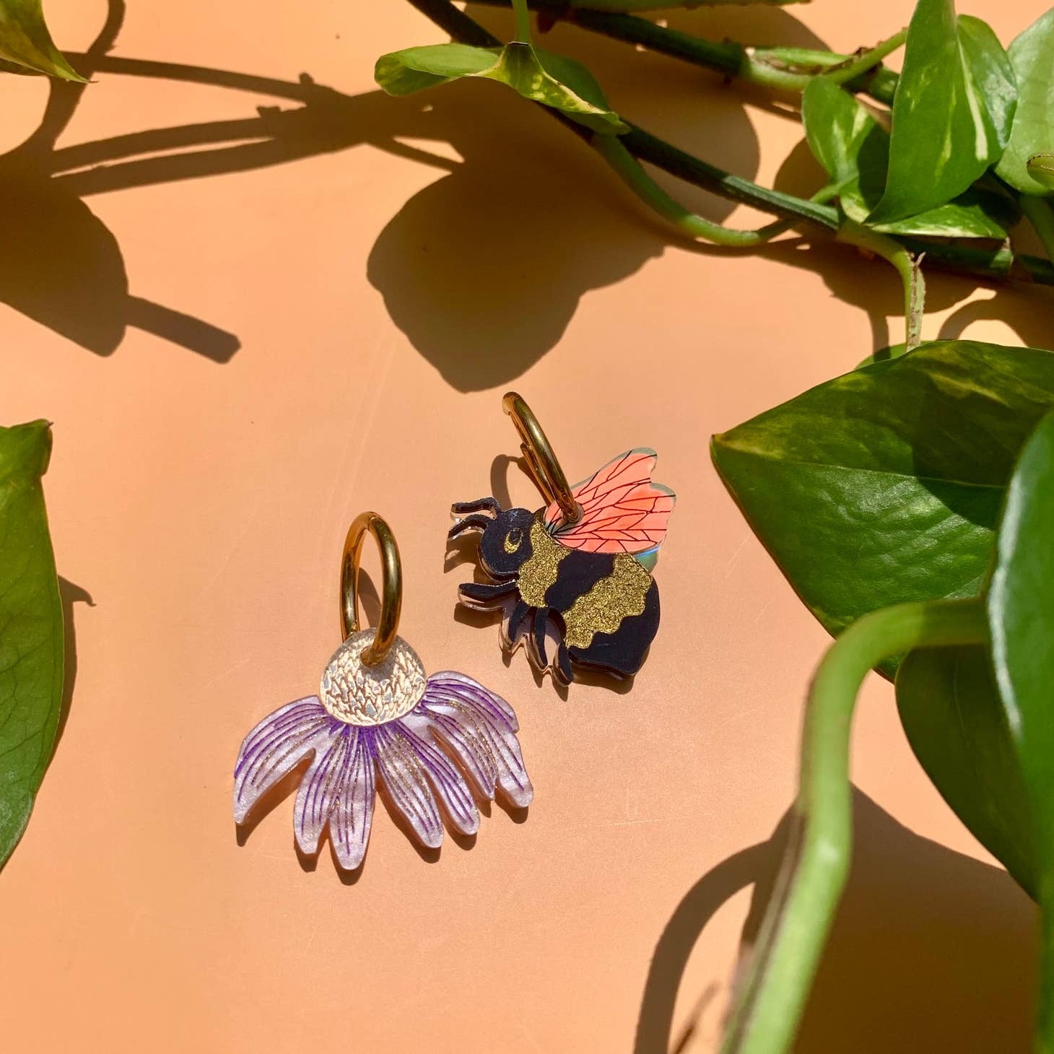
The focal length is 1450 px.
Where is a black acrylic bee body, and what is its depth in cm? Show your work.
Position in the image: (559, 593)
Edges: (451, 510), (645, 652)
Size in the image = √((645 − 451)² + (652 − 510)²) = 240 px
Actual size ≈ 3.4 cm
Depth = focal length × actual size / size in the image = 1450 × 3.4 / 240 = 20.5 cm
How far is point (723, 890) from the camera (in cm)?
18.6
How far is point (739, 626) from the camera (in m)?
0.205
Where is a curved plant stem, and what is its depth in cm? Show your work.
Position in the image: (683, 213)
Edges: (593, 144), (774, 236)
Size in the image = √((774 − 593)² + (236 − 144)²) = 203 px
Actual size ≈ 3.1 cm
Depth = focal length × actual size / size in the image = 1450 × 3.1 / 203 = 22.1 cm
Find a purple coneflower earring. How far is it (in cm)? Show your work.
Position in the image: (382, 730)
Edges: (354, 866), (386, 525)
Size in the image = √((386 − 354)² + (866 − 525)²) = 342 px
Actual size ≈ 4.6 cm
Depth = focal length × actual size / size in the image = 1450 × 4.6 / 342 = 19.5 cm
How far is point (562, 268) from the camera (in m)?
0.225
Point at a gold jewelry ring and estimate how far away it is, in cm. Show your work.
Position in the image: (386, 585)
Edges: (368, 512), (375, 665)
Size in the image = √((375 − 368)² + (665 − 512)²) = 153 px
Actual size ≈ 2.1 cm
Depth = focal length × actual size / size in the image = 1450 × 2.1 / 153 = 19.9 cm
